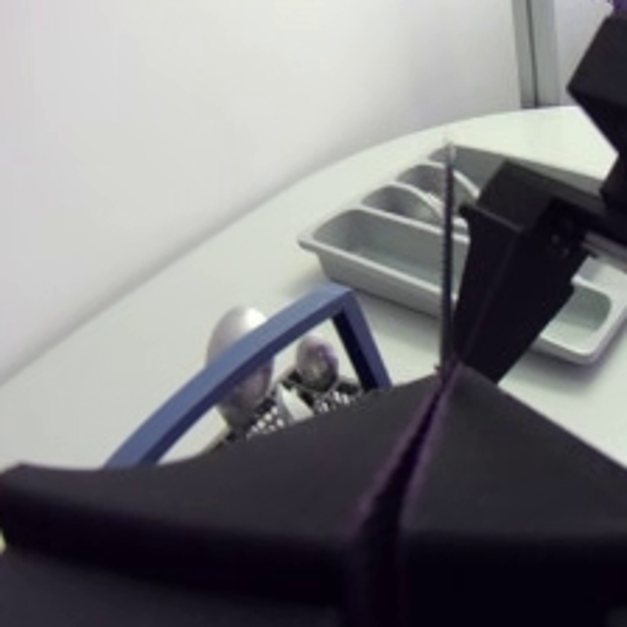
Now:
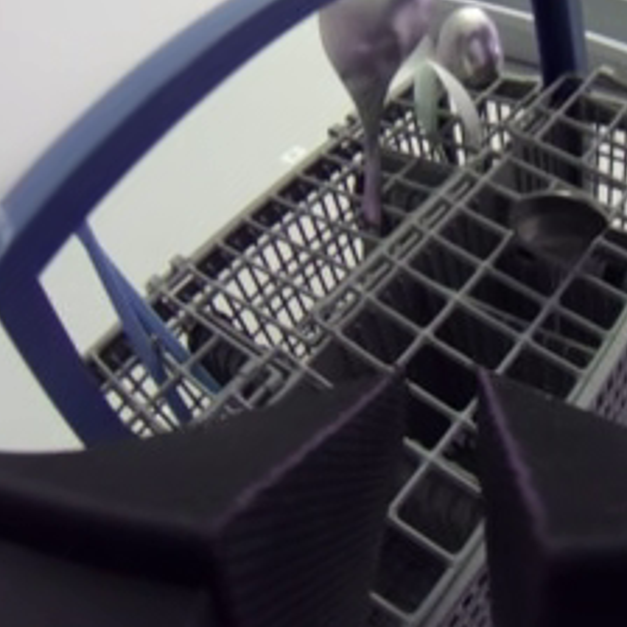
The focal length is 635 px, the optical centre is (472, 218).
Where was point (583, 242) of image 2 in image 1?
hidden
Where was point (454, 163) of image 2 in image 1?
hidden
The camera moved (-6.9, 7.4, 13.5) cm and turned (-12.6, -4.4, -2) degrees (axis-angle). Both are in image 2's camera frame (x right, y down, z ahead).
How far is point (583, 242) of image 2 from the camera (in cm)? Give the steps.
Same point in image 1: hidden, so can't triangulate
Estimated depth: about 20.0 cm
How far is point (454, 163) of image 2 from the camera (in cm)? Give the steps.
Same point in image 1: hidden, so can't triangulate
Estimated depth: about 23.4 cm
